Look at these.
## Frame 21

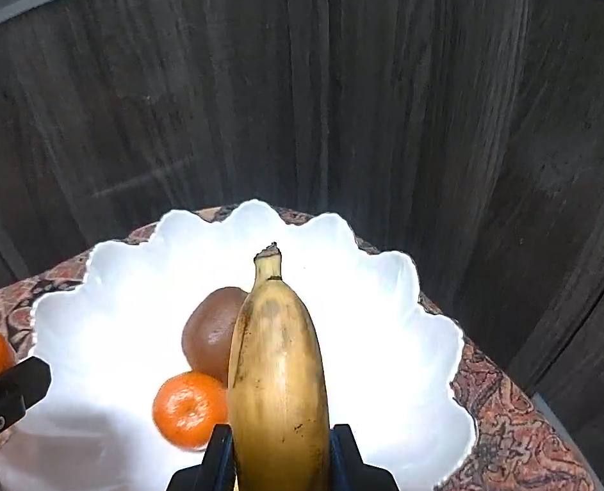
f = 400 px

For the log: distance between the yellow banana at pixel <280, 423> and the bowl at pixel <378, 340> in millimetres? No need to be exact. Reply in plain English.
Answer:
A straight line from the yellow banana at pixel <280, 423> to the bowl at pixel <378, 340> would be 167mm long.
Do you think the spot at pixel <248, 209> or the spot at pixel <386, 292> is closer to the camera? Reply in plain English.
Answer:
Comparing the spot at pixel <248, 209> with the spot at pixel <386, 292>, the nearer to the camera is the spot at pixel <386, 292>.
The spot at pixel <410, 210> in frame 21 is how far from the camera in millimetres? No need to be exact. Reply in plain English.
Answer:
Measured from the camera, the spot at pixel <410, 210> in frame 21 is 399mm away.
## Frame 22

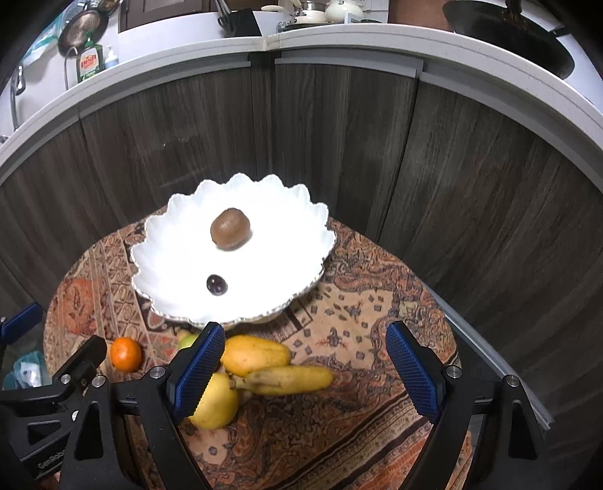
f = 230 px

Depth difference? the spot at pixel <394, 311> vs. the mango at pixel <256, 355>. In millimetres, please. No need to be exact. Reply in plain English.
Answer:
In this image, the spot at pixel <394, 311> is behind the mango at pixel <256, 355> by roughly 66mm.
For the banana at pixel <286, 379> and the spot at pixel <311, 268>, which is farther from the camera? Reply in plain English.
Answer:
Of the banana at pixel <286, 379> and the spot at pixel <311, 268>, the camera is farther from the spot at pixel <311, 268>.
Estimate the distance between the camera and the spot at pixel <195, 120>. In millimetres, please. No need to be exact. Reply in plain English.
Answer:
From where the picture was taken, the spot at pixel <195, 120> is about 410mm away.
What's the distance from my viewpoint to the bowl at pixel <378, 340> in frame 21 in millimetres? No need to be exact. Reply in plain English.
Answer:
The distance between the lens and the bowl at pixel <378, 340> in frame 21 is 250mm.
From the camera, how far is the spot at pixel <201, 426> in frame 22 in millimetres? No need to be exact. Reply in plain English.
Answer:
In camera coordinates, the spot at pixel <201, 426> in frame 22 has a depth of 158mm.
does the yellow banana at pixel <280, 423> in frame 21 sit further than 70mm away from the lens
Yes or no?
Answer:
yes
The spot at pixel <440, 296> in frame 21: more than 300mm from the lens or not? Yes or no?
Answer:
yes
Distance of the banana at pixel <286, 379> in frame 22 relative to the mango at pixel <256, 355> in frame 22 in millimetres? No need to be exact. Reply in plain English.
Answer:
The distance separating the mango at pixel <256, 355> in frame 22 and the banana at pixel <286, 379> in frame 22 is roughly 41mm.
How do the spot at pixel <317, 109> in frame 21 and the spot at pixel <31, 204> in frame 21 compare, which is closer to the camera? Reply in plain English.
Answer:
Checking the spot at pixel <317, 109> in frame 21 against the spot at pixel <31, 204> in frame 21, the one with less depth is the spot at pixel <31, 204> in frame 21.
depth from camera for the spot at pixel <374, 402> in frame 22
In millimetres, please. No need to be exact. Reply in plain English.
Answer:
The distance between the lens and the spot at pixel <374, 402> in frame 22 is 207mm.
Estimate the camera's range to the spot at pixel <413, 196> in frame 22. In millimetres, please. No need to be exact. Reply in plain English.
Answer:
As far as I can tell, the spot at pixel <413, 196> in frame 22 is 318mm from the camera.
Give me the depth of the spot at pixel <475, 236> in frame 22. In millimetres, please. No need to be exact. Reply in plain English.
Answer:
The distance between the lens and the spot at pixel <475, 236> in frame 22 is 256mm.
